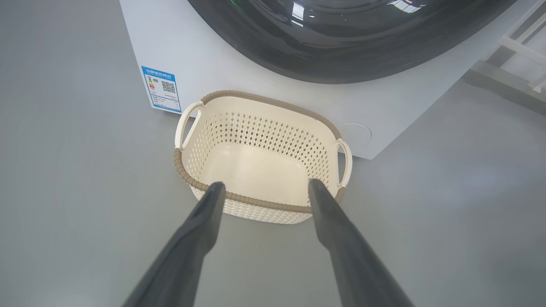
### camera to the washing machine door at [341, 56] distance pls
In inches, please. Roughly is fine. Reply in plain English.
The distance from the camera to the washing machine door at [341, 56] is 11 inches.

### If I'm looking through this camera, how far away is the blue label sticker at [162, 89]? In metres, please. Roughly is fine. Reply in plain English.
The camera is separated from the blue label sticker at [162, 89] by 0.42 metres.

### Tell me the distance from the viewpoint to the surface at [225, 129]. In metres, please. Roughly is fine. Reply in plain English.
Relative to the camera, the surface at [225, 129] sits at a depth of 0.45 metres.

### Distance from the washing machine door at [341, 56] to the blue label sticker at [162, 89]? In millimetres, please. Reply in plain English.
The 3D distance between the blue label sticker at [162, 89] and the washing machine door at [341, 56] comes to 344 millimetres.

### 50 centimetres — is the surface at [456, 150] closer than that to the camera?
No.

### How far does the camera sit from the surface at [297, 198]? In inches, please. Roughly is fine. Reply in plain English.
The surface at [297, 198] lies at roughly 17 inches from the camera.

